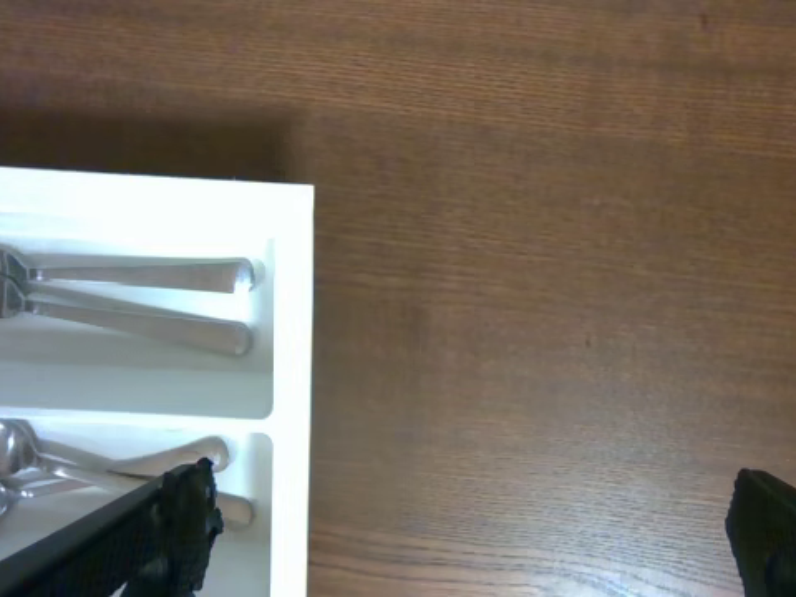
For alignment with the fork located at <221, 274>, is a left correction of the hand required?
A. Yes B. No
A
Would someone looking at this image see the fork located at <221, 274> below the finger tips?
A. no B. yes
A
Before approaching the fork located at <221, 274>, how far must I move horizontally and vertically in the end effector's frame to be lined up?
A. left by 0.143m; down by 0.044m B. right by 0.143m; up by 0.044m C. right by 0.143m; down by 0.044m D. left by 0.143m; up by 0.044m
A
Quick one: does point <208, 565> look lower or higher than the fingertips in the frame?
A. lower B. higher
A
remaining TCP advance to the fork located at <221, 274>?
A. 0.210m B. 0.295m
A
